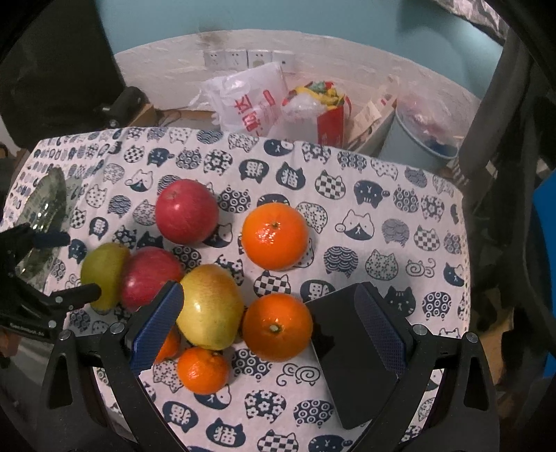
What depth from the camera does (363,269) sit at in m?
0.224

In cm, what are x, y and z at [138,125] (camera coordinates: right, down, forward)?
(-60.1, -45.7, 77.6)

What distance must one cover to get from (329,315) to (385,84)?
0.681 meters

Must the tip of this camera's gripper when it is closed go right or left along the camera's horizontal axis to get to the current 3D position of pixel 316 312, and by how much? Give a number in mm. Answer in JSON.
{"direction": "right", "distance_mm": 48}

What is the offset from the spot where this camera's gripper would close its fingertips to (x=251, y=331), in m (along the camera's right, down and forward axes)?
(-0.016, 0.051, 0.032)

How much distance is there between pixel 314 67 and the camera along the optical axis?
555 millimetres

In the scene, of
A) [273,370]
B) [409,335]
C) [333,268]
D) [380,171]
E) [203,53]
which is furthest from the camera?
[203,53]

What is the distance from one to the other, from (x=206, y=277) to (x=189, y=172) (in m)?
0.165

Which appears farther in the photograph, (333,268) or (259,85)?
(259,85)

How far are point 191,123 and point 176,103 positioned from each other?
13.2cm

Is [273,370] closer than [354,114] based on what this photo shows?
Yes

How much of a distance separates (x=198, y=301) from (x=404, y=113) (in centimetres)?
63.5

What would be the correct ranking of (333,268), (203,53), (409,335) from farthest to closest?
(203,53) > (333,268) > (409,335)

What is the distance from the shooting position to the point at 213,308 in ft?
0.503

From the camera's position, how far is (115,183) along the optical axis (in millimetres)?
263

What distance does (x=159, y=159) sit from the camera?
0.280 metres

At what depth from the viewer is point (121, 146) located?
28.4 centimetres

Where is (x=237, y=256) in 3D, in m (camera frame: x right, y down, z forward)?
(-0.035, 0.035, 0.236)

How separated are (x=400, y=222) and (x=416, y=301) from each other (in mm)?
101

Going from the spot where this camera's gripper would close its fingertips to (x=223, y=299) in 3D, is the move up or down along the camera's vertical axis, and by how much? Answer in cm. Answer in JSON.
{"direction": "down", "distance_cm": 2.3}

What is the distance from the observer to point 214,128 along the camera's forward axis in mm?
822

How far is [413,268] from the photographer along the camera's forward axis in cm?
21.0

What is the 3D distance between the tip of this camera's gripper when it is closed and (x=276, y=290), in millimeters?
97

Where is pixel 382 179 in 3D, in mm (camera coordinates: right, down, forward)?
(148, -60, 247)

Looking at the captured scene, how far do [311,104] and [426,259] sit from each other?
1.490 ft

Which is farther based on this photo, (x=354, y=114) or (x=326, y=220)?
(x=354, y=114)

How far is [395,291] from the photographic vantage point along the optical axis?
205 millimetres
